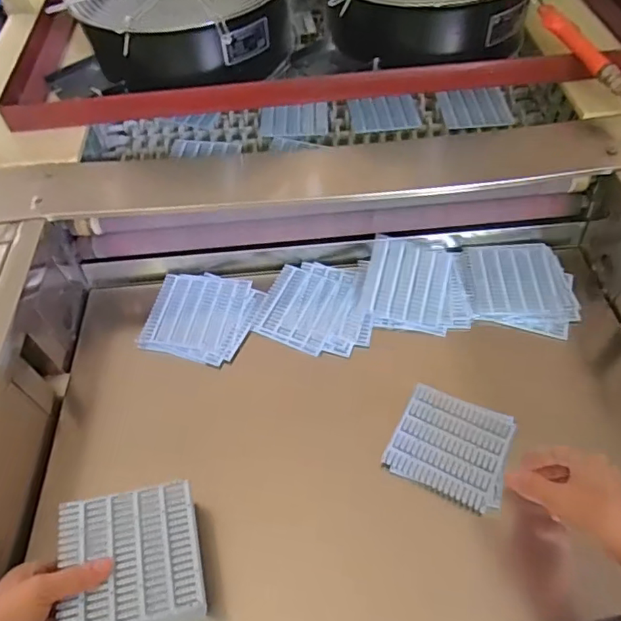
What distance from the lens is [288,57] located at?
78.2cm

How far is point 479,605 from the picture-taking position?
2.766 feet

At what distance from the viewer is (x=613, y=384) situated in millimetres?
663

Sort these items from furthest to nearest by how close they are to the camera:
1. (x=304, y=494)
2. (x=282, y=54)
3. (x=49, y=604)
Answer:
(x=304, y=494) > (x=282, y=54) > (x=49, y=604)

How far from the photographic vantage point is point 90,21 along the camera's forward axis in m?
0.75

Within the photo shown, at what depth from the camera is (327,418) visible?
41.46 inches

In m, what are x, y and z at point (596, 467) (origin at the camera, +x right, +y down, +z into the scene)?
(0.230, 0.127, 0.417)

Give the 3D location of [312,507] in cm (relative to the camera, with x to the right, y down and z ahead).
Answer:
(0.4, 37.4, 98.3)

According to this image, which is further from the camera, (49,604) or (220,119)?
(220,119)

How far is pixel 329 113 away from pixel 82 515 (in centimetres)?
64.5

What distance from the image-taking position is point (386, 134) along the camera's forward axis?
2.602ft

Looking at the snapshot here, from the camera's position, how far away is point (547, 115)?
792mm

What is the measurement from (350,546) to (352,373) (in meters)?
0.33

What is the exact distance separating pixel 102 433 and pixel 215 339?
38.2 cm

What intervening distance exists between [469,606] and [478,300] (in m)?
0.53

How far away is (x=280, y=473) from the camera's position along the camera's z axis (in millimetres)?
1003

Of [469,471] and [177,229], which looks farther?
[177,229]

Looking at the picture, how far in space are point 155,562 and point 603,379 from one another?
22.93 inches

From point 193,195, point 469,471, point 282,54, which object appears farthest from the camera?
point 193,195

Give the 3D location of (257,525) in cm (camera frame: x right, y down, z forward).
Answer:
(-9.8, 39.6, 95.4)

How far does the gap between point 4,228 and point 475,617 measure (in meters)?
0.90

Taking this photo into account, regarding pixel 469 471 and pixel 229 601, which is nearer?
pixel 469 471

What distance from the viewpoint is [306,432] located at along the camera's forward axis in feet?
3.41
